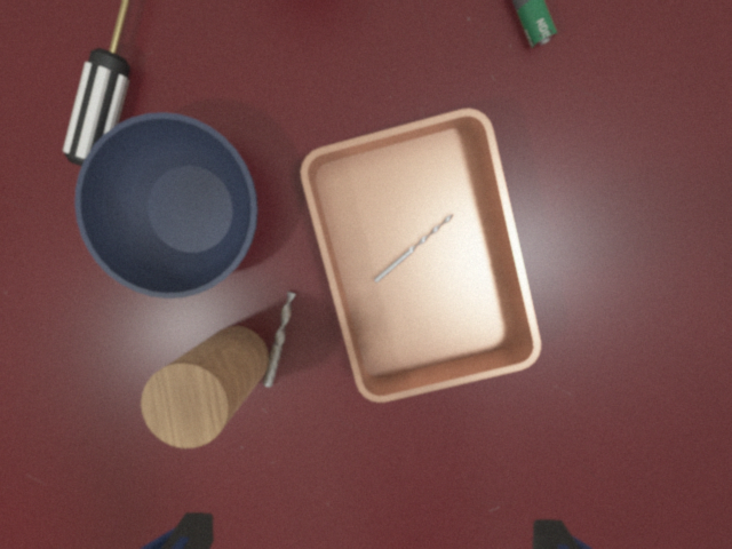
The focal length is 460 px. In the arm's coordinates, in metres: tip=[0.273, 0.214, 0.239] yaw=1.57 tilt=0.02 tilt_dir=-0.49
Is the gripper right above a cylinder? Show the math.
Cylinder: at (204, 387)
Where the gripper would land: (376, 351)
Error right in the picture ≈ -0.078 m
Error up in the picture ≈ 0.003 m
Picture right, in the arm's axes = (cos(yaw), sin(yaw)) = (cos(1.57), sin(1.57)) = (0.001, 1.000)
Picture up, in the arm's axes = (-sin(yaw), cos(yaw)) = (-1.000, 0.001)
Move = error right * picture right + error up * picture up = -0.078 * (0.001, 1.000) + 0.003 * (-1.000, 0.001) = (-0.003, -0.078) m
New position = tip + move = (0.273, 0.214) + (-0.003, -0.078) = (0.270, 0.136) m
Distance to move = sqrt((-0.003)^2 + (-0.078)^2) = 0.078 m
Lined up (within 0.02 m)? 0.078 >= 0.02, so no
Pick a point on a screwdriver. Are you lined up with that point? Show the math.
Screwdriver: at (98, 96)
Where the gripper would land: (376, 351)
Error right in the picture ≈ -0.154 m
Error up in the picture ≈ 0.146 m
Picture right, in the arm's axes = (cos(yaw), sin(yaw)) = (cos(1.57), sin(1.57)) = (0.001, 1.000)
Picture up, in the arm's axes = (-sin(yaw), cos(yaw)) = (-1.000, 0.001)
Move = error right * picture right + error up * picture up = -0.154 * (0.001, 1.000) + 0.146 * (-1.000, 0.001) = (-0.146, -0.154) m
New position = tip + move = (0.273, 0.214) + (-0.146, -0.154) = (0.127, 0.060) m
Distance to move = sqrt((-0.146)^2 + (-0.154)^2) = 0.212 m
Lined up (within 0.02 m)? 0.212 >= 0.02, so no
